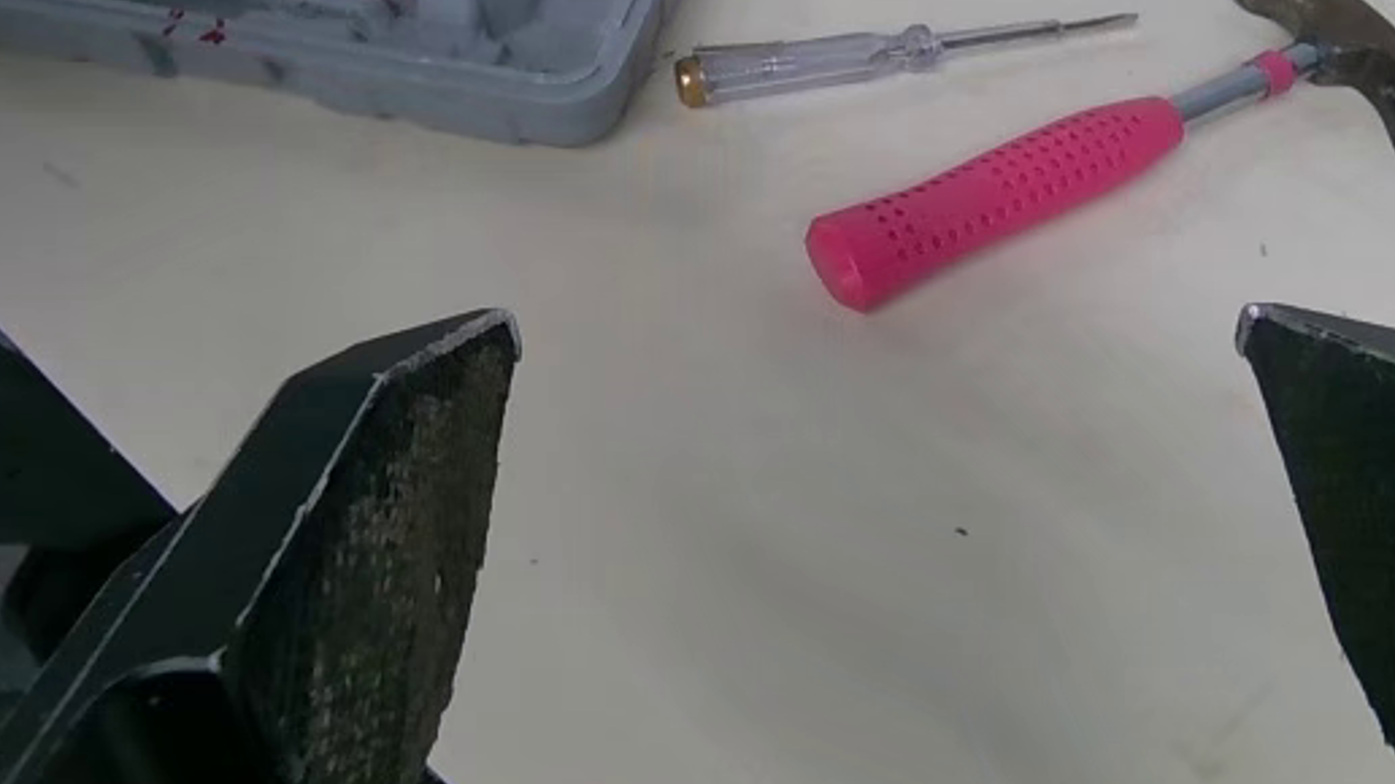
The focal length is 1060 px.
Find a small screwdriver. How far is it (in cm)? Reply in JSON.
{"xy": [720, 74], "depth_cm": 27.1}
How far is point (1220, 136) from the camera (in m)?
0.267
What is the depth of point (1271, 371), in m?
0.098
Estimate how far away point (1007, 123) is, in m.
0.269
